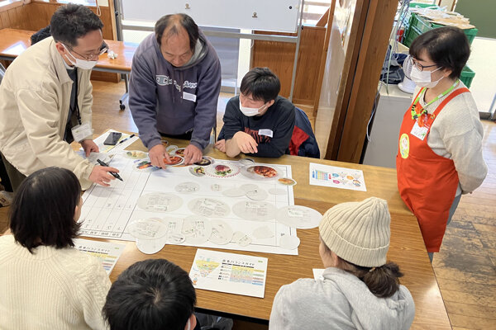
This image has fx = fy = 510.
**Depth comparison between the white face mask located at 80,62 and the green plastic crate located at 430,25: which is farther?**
The green plastic crate

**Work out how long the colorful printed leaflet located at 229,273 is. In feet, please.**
0.8 ft

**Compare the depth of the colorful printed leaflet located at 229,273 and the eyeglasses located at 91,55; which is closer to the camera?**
The colorful printed leaflet

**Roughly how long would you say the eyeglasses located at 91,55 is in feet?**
0.5 ft

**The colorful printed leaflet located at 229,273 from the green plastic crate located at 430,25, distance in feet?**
7.2 ft

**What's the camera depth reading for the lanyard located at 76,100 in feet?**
7.4 ft

